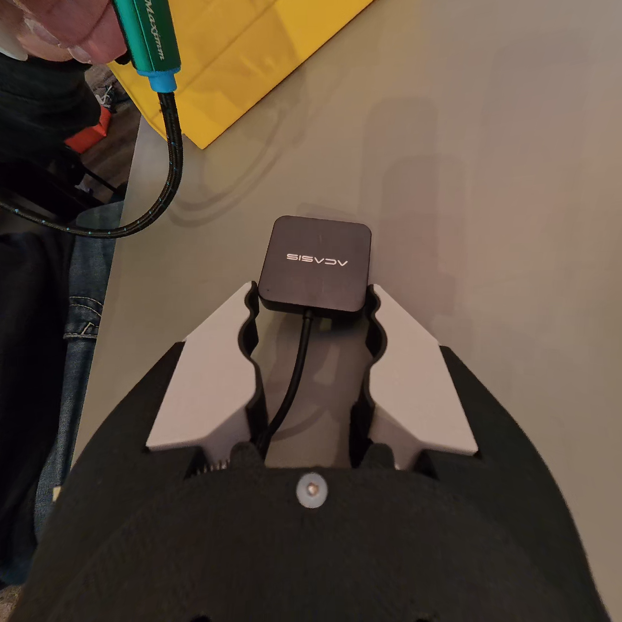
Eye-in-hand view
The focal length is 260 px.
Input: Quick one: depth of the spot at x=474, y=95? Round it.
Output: ~17 cm
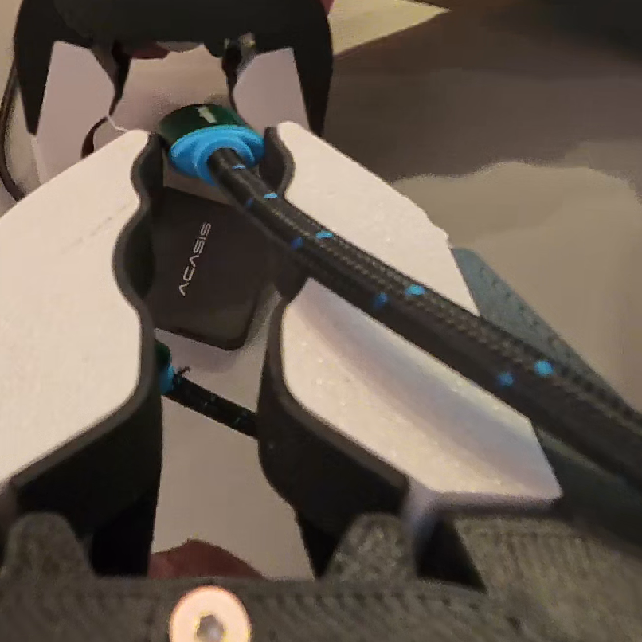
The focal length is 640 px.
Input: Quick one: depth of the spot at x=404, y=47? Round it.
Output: ~34 cm
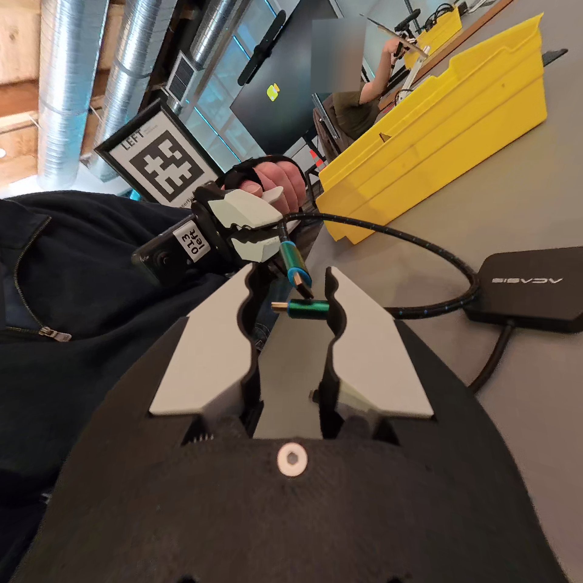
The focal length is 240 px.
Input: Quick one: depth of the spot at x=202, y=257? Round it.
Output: ~29 cm
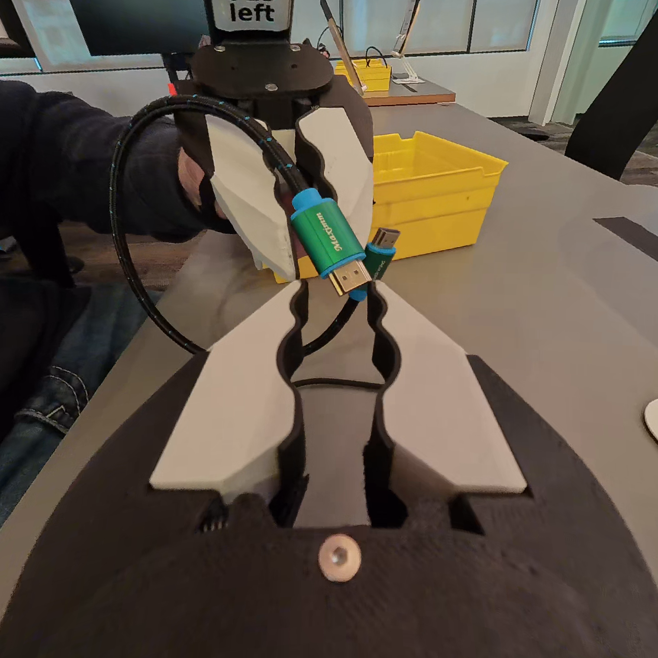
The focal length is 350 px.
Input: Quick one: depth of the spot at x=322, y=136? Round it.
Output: ~16 cm
